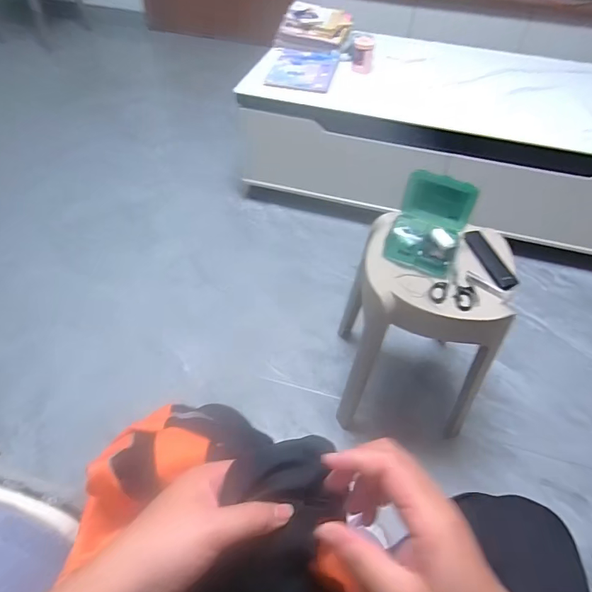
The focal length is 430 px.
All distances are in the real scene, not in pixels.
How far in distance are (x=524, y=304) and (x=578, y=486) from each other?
35.67 inches

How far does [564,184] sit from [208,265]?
3.900 feet

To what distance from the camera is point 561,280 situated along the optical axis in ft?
5.59

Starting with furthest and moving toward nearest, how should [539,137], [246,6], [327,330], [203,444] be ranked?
1. [246,6]
2. [539,137]
3. [327,330]
4. [203,444]

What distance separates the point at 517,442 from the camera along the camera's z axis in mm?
1065

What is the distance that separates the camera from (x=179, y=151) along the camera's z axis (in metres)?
1.85

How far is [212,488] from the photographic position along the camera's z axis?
0.30 metres

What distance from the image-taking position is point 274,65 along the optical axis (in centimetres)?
146.7

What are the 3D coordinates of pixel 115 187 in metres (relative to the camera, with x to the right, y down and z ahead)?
(-0.724, -0.435, 1.703)

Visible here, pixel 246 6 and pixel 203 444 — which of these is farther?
pixel 246 6

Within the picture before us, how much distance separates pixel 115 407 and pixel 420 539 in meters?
1.00

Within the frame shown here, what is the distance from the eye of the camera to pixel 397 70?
154.1 cm

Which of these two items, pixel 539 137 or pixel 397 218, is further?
pixel 539 137

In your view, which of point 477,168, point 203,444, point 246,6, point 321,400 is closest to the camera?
point 203,444

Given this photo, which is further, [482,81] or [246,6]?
[246,6]

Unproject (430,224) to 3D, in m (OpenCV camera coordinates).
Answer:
(0.266, -0.140, 0.835)

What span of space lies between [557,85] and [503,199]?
0.38 meters

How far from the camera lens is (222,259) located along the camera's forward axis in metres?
1.43

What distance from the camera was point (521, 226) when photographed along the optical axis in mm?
1467

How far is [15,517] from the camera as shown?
0.52 m

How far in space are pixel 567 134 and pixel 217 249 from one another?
1.18 meters

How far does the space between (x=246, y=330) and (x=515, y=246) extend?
48.55 inches

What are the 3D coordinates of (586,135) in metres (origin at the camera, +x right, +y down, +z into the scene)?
(0.886, -0.488, 1.280)
